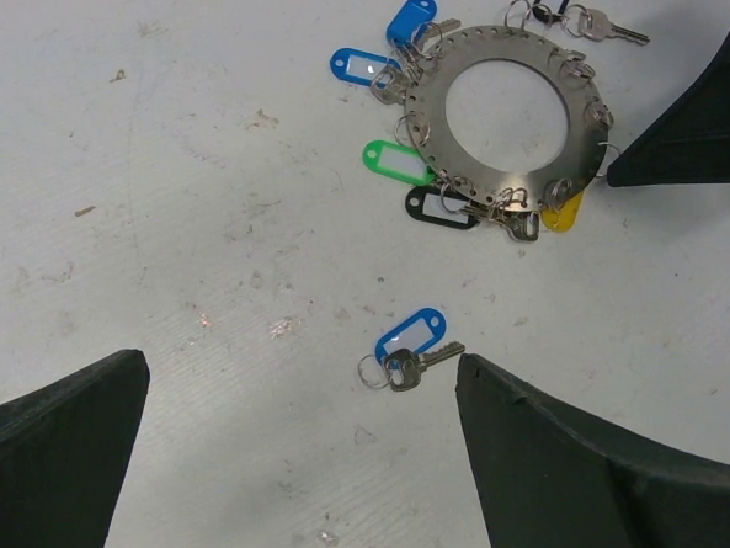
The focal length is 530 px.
<question>Swiping on a touchscreen showing this image from the yellow tag near (558,221) straight over to the green tag near (392,160), would the swipe go left or right?</question>
<answer>Left.</answer>
<question>If this image were a map with north pointing down, which of the silver key near (406,363) or the green tag near (392,160) would lie further north?</question>
<answer>The silver key.</answer>
<question>To push the silver key near (406,363) away from the yellow tag near (558,221), should I put my hand on the right or left side of the silver key near (406,363), as seen from the camera?</question>
<answer>Right.</answer>
